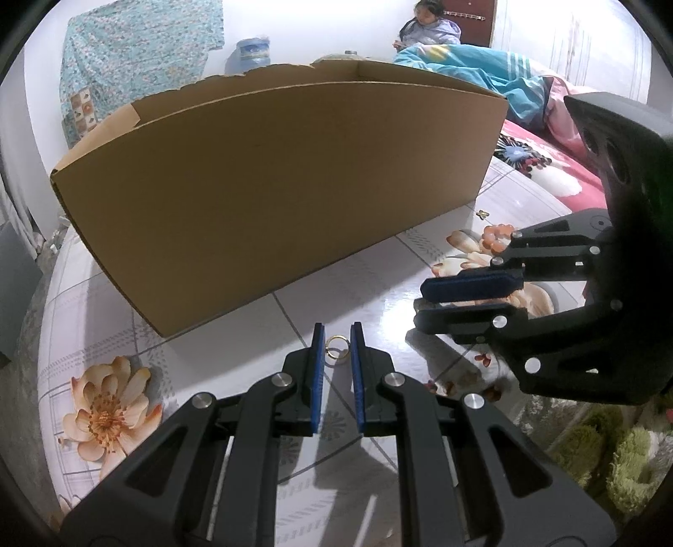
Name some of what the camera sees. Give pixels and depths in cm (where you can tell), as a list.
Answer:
- tall open cardboard box (274, 189): 10.6 cm
- floral table (294, 303): 15.0 cm
- small gold ring (337, 348)
- person (428, 25)
- pink-orange bead bracelet (498, 237)
- small gold charm (483, 213): 22.2 cm

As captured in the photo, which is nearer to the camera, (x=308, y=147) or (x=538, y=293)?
(x=308, y=147)

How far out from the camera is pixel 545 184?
26.4 cm

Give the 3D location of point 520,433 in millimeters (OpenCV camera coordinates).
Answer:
(51, 46, 48)

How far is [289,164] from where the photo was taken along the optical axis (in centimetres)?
10.0

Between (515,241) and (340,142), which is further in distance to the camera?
(515,241)

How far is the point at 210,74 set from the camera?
1.378 m

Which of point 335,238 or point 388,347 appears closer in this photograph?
point 388,347

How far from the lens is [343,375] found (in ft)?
0.403

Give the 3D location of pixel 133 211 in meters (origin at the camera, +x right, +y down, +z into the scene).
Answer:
(-0.077, -0.022, 0.073)

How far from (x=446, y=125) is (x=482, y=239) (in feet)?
0.349

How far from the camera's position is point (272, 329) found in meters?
0.138

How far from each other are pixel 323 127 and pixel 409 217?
0.111m

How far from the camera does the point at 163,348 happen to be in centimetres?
12.2

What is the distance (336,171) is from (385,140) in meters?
0.031

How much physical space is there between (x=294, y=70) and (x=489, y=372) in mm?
348

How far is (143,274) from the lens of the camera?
0.093 meters

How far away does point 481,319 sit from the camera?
0.109m
